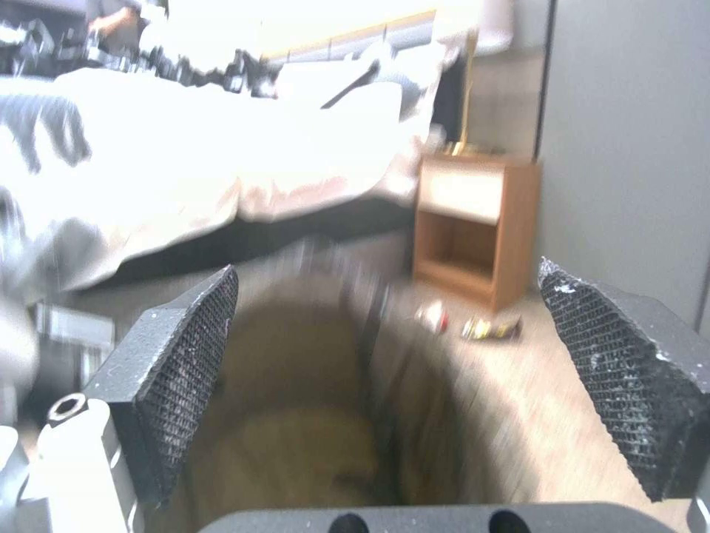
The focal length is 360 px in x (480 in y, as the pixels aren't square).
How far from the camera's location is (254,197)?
91.9 centimetres

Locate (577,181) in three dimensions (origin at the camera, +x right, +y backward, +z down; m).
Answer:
(0.779, -1.258, -0.227)

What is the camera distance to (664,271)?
1135 millimetres

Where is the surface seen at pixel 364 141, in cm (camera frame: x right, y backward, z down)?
(2.6, -111.2, -29.2)

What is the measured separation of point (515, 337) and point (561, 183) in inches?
18.40

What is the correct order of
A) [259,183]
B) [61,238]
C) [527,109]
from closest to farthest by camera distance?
[61,238] → [259,183] → [527,109]

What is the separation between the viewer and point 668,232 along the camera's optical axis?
1.100 metres

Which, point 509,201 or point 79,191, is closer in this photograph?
point 79,191

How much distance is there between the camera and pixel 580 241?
1.307 meters

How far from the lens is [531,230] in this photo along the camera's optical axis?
4.625ft

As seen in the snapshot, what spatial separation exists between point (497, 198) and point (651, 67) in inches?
19.30

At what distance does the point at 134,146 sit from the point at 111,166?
0.052 m

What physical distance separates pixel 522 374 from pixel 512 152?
69.5 centimetres

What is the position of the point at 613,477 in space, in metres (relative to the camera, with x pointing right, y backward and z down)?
(0.555, -0.769, 0.340)

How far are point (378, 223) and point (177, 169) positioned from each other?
719 mm

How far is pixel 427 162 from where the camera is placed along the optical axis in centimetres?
136.6

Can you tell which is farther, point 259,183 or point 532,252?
point 532,252

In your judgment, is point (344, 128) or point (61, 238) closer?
point (61, 238)

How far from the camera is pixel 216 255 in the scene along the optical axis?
954 mm

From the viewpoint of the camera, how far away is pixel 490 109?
143.2 cm

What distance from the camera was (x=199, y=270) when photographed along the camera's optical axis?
3.074 feet

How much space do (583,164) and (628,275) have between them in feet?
1.052

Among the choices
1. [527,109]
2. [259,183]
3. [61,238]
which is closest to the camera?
[61,238]
